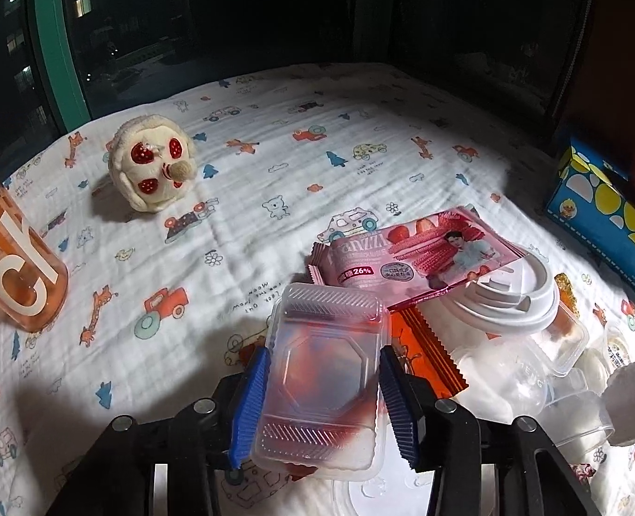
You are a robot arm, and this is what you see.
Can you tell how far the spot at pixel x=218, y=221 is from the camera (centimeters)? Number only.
22.6
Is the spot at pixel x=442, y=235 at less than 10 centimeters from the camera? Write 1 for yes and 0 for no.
0
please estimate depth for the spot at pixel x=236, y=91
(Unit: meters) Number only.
0.394
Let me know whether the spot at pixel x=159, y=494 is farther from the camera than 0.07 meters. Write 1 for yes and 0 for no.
1
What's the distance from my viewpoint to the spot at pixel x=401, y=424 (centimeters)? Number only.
7.6
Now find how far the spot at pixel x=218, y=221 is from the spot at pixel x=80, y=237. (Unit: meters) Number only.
0.159
